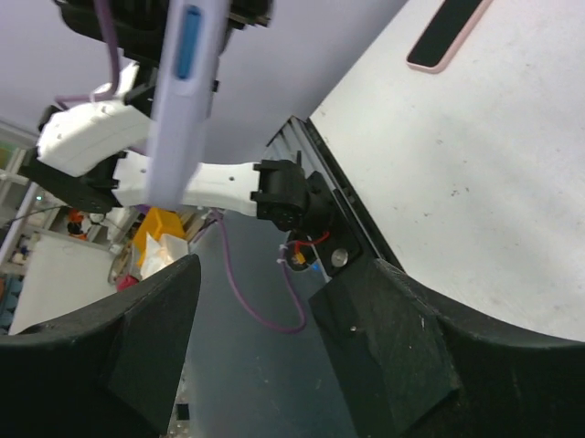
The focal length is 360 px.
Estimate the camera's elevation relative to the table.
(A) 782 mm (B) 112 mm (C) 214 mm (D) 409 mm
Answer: D
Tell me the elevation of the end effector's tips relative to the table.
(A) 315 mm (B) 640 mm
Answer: A
